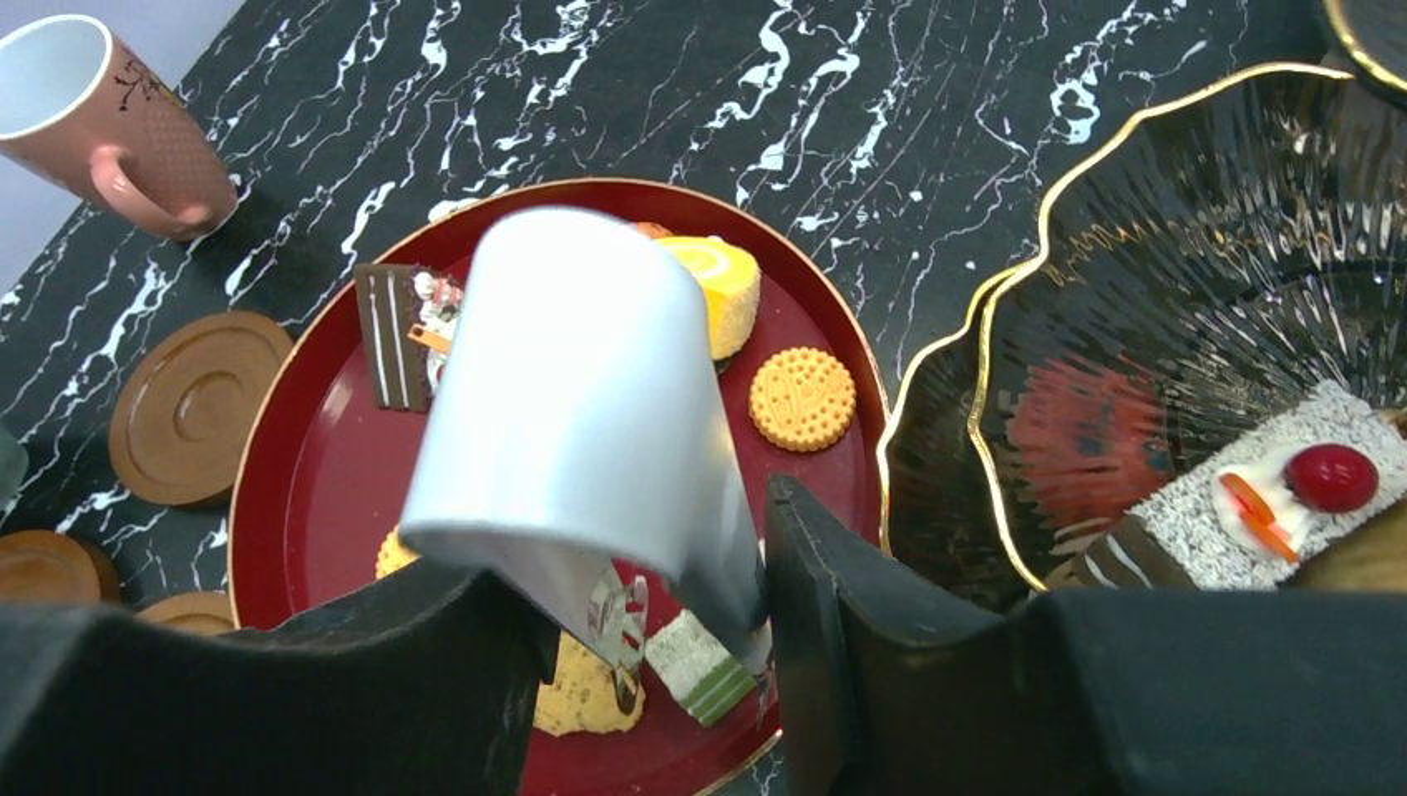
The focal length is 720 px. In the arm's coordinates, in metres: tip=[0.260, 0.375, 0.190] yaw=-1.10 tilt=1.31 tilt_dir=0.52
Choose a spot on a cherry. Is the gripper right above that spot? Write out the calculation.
Cherry: at (1331, 473)
Where the gripper would land: (666, 490)
Offset right in the picture ≈ 0.127 m
Offset up in the picture ≈ -0.003 m
Picture right, in the arm's axes = (cos(yaw), sin(yaw)) = (cos(-1.10), sin(-1.10)) = (0.454, -0.891)
Picture up, in the arm's axes = (-sin(yaw), cos(yaw)) = (0.891, 0.454)
Move = offset right × picture right + offset up × picture up = 0.127 × (0.454, -0.891) + (-0.003) × (0.891, 0.454) = (0.055, -0.115) m
Goal = tip + move = (0.260, 0.375) + (0.055, -0.115) = (0.315, 0.260) m
Distance to move = √(0.055² + (-0.115)²) = 0.127 m
Lined up (within 0.02 m)? 0.127 ≥ 0.02, so no
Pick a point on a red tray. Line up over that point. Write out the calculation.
Red tray: at (329, 455)
Where the gripper would land: (666, 490)
Offset right in the picture ≈ -0.211 m
Offset up in the picture ≈ 0.083 m
Picture right, in the arm's axes = (cos(yaw), sin(yaw)) = (cos(-1.10), sin(-1.10)) = (0.454, -0.891)
Picture up, in the arm's axes = (-sin(yaw), cos(yaw)) = (0.891, 0.454)
Move = offset right × picture right + offset up × picture up = -0.211 × (0.454, -0.891) + 0.083 × (0.891, 0.454) = (-0.022, 0.226) m
Goal = tip + move = (0.260, 0.375) + (-0.022, 0.226) = (0.238, 0.601) m
Distance to move = √((-0.022)² + 0.226²) = 0.227 m
Lined up already (within 0.02 m)? 0.227 ≥ 0.02, so no
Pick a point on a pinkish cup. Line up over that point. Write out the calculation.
Pinkish cup: at (100, 131)
Where the gripper would land: (666, 490)
Offset right in the picture ≈ -0.304 m
Offset up in the picture ≈ 0.225 m
Picture right, in the arm's axes = (cos(yaw), sin(yaw)) = (cos(-1.10), sin(-1.10)) = (0.454, -0.891)
Picture up, in the arm's axes = (-sin(yaw), cos(yaw)) = (0.891, 0.454)
Move = offset right × picture right + offset up × picture up = -0.304 × (0.454, -0.891) + 0.225 × (0.891, 0.454) = (0.062, 0.373) m
Goal = tip + move = (0.260, 0.375) + (0.062, 0.373) = (0.322, 0.748) m
Distance to move = √(0.062² + 0.373²) = 0.378 m
Lined up already (within 0.02 m)? 0.378 ≥ 0.02, so no
